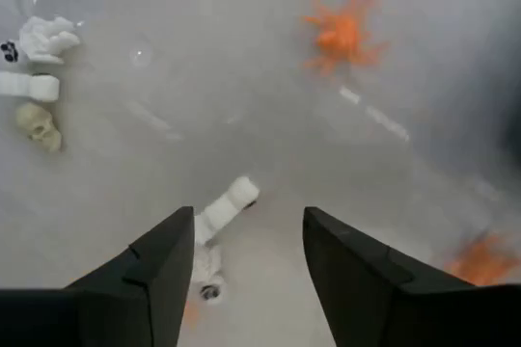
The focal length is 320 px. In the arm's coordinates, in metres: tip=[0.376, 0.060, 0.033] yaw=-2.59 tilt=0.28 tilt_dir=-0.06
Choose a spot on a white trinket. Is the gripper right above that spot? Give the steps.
White trinket: pixel (227, 206)
Spot straight below the gripper: (267, 197)
Offset right in the image ≈ -0.018 m
Offset up in the image ≈ -0.005 m
Image right, in the arm's axes = (cos(yaw), sin(yaw)) = (cos(-2.59), sin(-2.59)) = (-0.852, -0.524)
Image up, in the arm's axes = (-sin(yaw), cos(yaw)) = (0.524, -0.852)
Move = offset right × image right + offset up × image up = -0.018 × (-0.852, -0.524) + (-0.005) × (0.524, -0.852) = (0.013, 0.014) m
Target = tip + move = (0.376, 0.060) + (0.013, 0.014) = (0.389, 0.074) m
Distance to move = √(0.013² + 0.014²) = 0.019 m
Lined up (within 0.02 m)? 0.019 < 0.02, so yes
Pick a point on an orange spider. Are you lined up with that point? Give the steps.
Orange spider: pixel (342, 35)
Spot straight below the gripper: (267, 197)
Offset right in the image ≈ 0.028 m
Offset up in the image ≈ 0.070 m
Image right, in the arm's axes = (cos(yaw), sin(yaw)) = (cos(-2.59), sin(-2.59)) = (-0.852, -0.524)
Image up, in the arm's axes = (-sin(yaw), cos(yaw)) = (0.524, -0.852)
Move = offset right × image right + offset up × image up = 0.028 × (-0.852, -0.524) + 0.070 × (0.524, -0.852) = (0.013, -0.074) m
Target = tip + move = (0.376, 0.060) + (0.013, -0.074) = (0.389, -0.014) m
Distance to move = √(0.013² + (-0.074)²) = 0.075 m
Lined up (within 0.02 m)? 0.075 ≥ 0.02, so no
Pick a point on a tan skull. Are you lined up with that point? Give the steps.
Tan skull: pixel (41, 125)
Spot straight below the gripper: (267, 197)
Offset right in the image ≈ -0.104 m
Offset up in the image ≈ 0.033 m
Image right, in the arm's axes = (cos(yaw), sin(yaw)) = (cos(-2.59), sin(-2.59)) = (-0.852, -0.524)
Image up, in the arm's axes = (-sin(yaw), cos(yaw)) = (0.524, -0.852)
Move = offset right × image right + offset up × image up = -0.104 × (-0.852, -0.524) + 0.033 × (0.524, -0.852) = (0.106, 0.026) m
Target = tip + move = (0.376, 0.060) + (0.106, 0.026) = (0.482, 0.086) m
Distance to move = √(0.106² + 0.026²) = 0.109 m
Lined up (within 0.02 m)? 0.109 ≥ 0.02, so no
